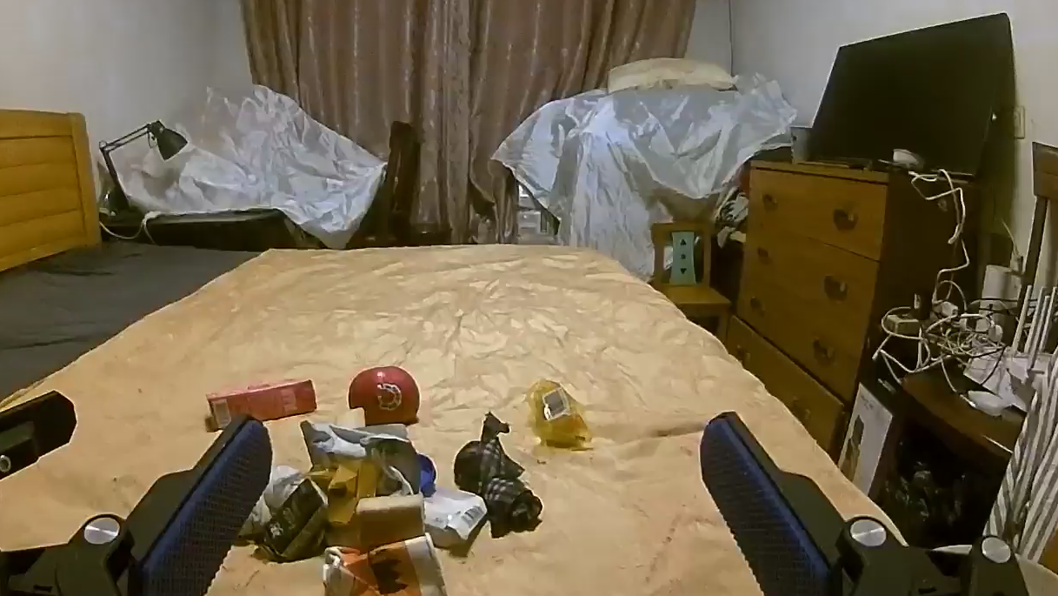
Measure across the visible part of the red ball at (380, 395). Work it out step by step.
Actual span: about 7.9 cm
Edges: (348, 397), (419, 394)
Span in pixels = sqrt((419 - 348)^2 + (397 - 394)^2) = 71 px
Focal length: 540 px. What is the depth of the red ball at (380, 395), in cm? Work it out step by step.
Depth = focal length * actual span / span in pixels = 540 * 7.9 / 71 = 60.1 cm
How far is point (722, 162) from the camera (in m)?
2.05
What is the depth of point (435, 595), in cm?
32.7
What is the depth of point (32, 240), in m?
1.40
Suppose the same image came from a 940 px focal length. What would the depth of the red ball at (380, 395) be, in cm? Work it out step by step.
Depth = focal length * actual span / span in pixels = 940 * 7.9 / 71 = 104.6 cm
